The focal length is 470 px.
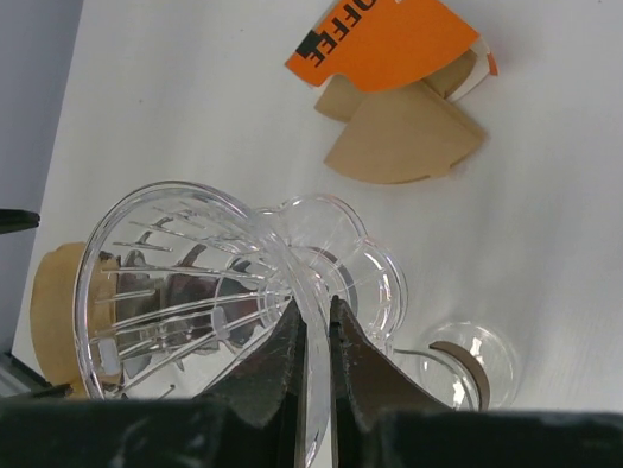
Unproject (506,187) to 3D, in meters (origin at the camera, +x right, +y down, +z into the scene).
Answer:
(0.163, -0.039, 0.382)

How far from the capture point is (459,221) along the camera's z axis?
1.313ft

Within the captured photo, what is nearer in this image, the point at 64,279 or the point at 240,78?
the point at 64,279

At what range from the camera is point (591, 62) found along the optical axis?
13.97 inches

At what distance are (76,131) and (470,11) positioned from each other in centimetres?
57.1

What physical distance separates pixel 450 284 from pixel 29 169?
0.717 metres

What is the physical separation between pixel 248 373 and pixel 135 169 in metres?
0.595

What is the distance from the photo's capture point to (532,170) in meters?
0.372

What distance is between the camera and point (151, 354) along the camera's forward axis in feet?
0.609

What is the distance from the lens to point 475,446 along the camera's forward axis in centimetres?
3.1

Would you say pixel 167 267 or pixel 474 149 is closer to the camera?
pixel 167 267

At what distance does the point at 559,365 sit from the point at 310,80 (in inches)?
12.48

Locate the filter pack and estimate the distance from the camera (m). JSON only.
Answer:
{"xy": [376, 27], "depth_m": 0.391}

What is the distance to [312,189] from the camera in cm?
48.1

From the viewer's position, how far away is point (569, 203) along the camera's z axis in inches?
14.00

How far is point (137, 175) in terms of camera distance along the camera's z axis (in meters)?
0.625

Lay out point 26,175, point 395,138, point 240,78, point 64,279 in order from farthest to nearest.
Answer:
1. point 26,175
2. point 240,78
3. point 395,138
4. point 64,279

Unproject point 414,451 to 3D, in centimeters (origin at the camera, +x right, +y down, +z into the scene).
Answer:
(0.7, 1.5, 3.1)
